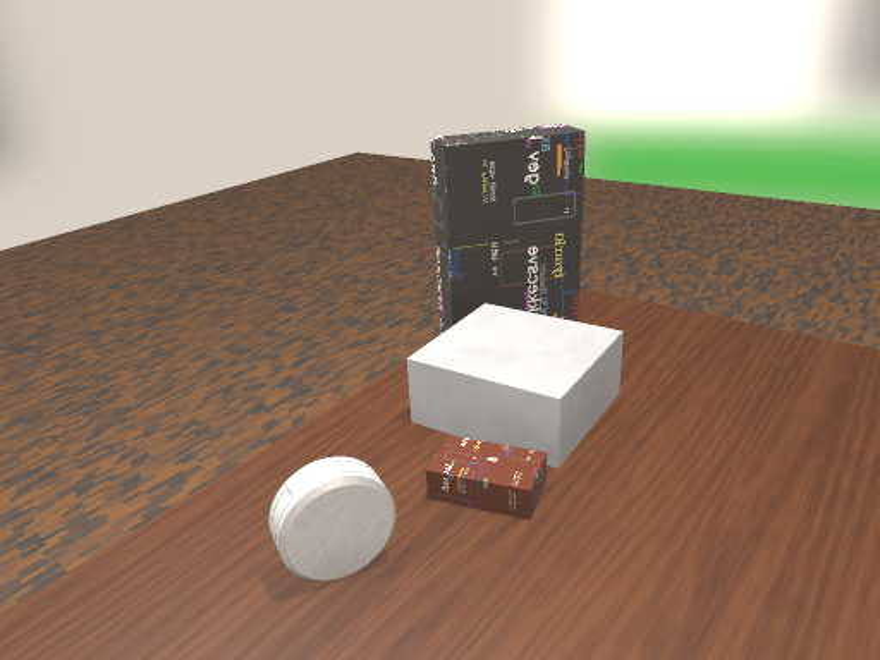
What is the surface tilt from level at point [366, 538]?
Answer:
Approx. 90 degrees
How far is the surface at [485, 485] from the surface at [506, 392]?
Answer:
Approx. 4 inches
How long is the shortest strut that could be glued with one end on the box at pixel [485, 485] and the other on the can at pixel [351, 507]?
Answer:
Approx. 2 inches
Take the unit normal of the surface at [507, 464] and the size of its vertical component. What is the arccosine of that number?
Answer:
Approx. 0 degrees
